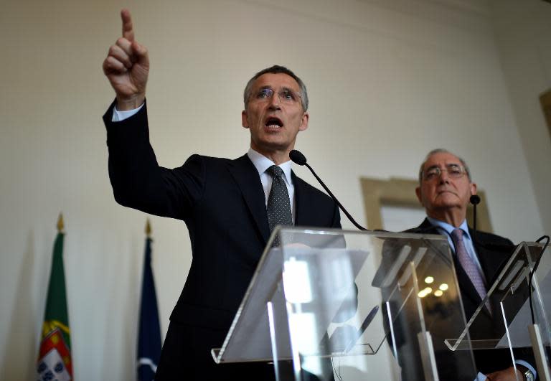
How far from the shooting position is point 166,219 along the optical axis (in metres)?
4.34

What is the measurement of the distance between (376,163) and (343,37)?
52.4 inches

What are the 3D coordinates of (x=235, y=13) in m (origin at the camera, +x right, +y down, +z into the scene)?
(-0.35, -1.53, 5.45)

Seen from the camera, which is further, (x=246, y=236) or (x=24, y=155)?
(x=24, y=155)

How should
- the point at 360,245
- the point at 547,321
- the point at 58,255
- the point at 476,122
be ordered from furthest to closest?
1. the point at 476,122
2. the point at 58,255
3. the point at 547,321
4. the point at 360,245

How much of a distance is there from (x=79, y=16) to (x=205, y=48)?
39.5 inches

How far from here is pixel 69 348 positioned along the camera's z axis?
3609 mm

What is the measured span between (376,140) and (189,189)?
372cm

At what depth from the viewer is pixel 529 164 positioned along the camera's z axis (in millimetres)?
6168

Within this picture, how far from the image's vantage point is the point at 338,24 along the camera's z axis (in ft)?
19.6

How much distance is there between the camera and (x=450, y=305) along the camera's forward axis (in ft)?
4.68

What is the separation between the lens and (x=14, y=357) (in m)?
3.64

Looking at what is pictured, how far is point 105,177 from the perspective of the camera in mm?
4285

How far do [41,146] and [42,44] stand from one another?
84 cm

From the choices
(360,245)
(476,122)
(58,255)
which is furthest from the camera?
(476,122)

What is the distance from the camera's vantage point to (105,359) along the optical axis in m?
3.84

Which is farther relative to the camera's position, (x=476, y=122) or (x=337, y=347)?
(x=476, y=122)

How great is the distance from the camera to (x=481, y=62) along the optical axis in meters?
6.57

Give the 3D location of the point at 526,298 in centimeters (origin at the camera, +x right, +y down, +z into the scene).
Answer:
(69, 30, 174)

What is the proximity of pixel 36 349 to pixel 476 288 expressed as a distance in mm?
2520

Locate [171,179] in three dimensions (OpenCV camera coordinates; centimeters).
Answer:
(-33, -4, 197)

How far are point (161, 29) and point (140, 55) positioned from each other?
3.43 m

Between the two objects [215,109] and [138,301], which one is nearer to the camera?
[138,301]
